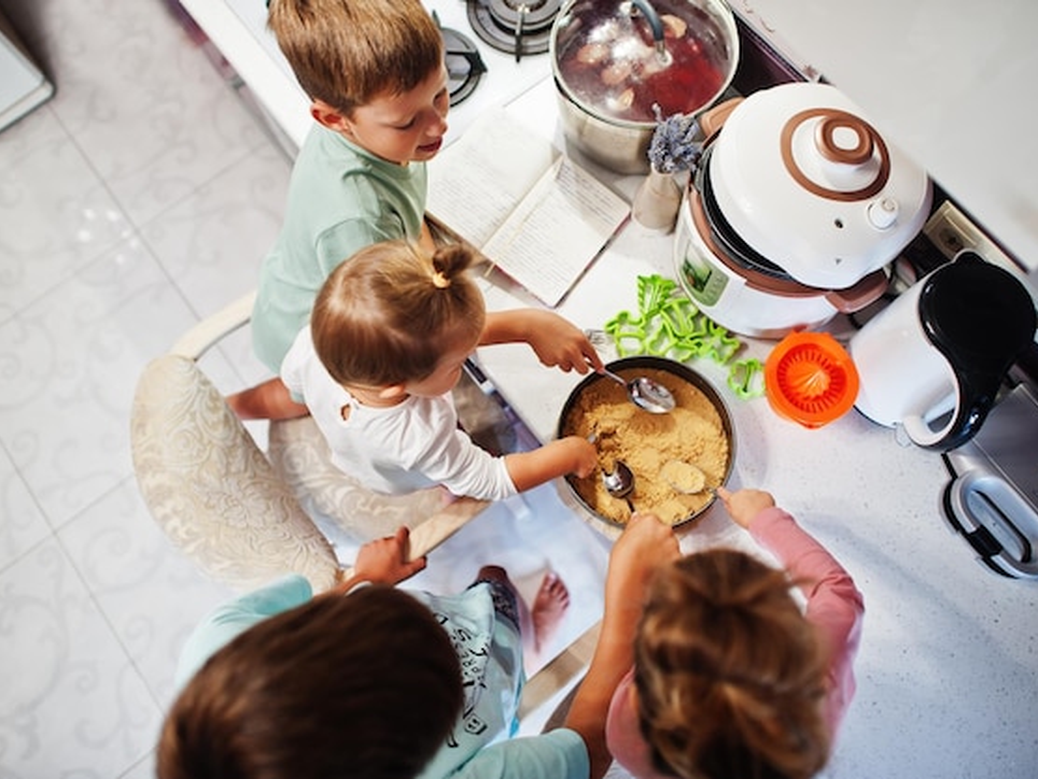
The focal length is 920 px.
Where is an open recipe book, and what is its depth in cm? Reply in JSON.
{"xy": [523, 204], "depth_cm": 132.9}
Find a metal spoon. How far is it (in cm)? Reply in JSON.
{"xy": [646, 393], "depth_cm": 120.0}
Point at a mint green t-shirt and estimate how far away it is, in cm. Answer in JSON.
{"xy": [329, 230], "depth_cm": 124.2}
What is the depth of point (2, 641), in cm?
187.0
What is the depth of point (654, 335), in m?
1.28
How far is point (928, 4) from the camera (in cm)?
70.6
